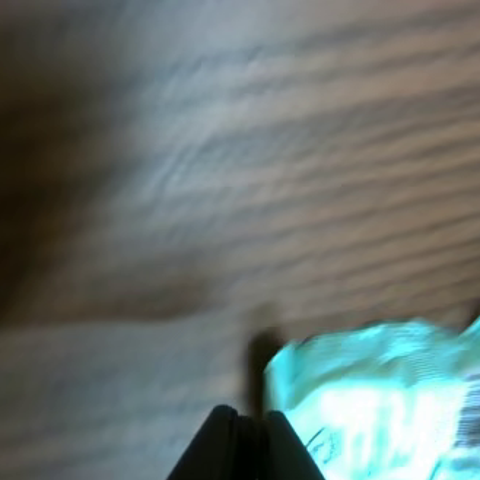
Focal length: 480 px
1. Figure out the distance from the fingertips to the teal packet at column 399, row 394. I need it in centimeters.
5.6cm
